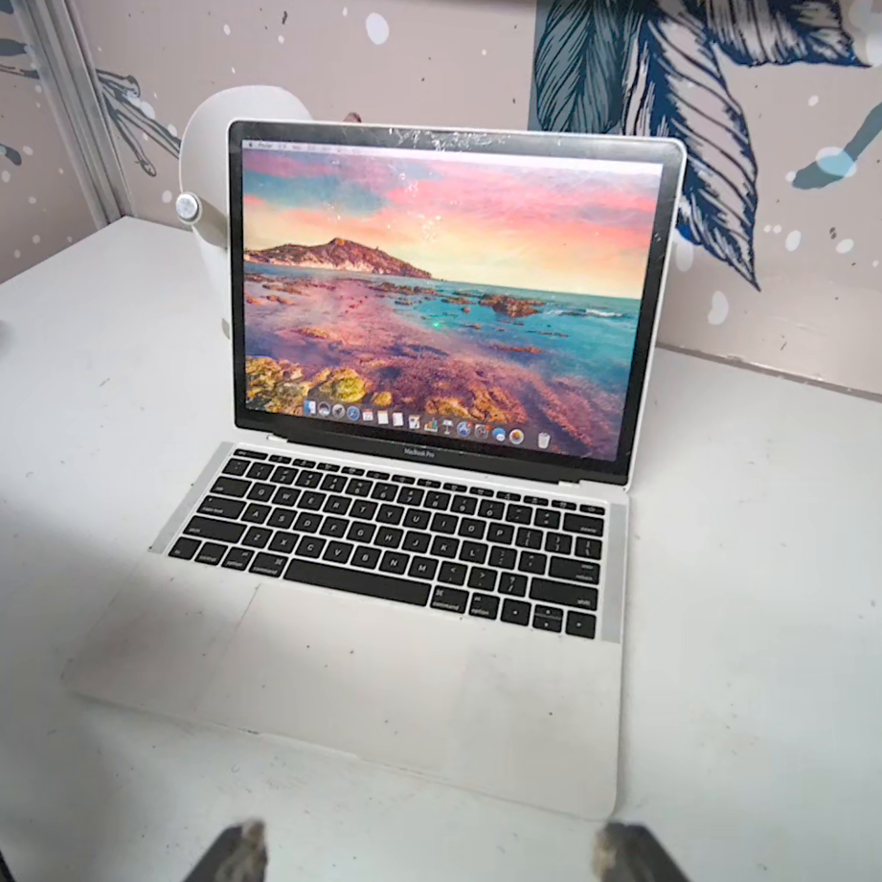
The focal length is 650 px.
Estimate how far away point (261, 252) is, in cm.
45.8
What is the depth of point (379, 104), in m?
0.632
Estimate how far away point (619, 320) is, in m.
0.412
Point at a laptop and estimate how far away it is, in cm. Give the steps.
Pixel: (373, 597)
Edges: (339, 751), (405, 129)
Apparent size = √((405 - 339)² + (751 - 129)²) = 625 px
True size ≈ 35.2 cm
Distance = focal length · true size / apparent size = 650 · 35.2 / 625 = 36.6 cm
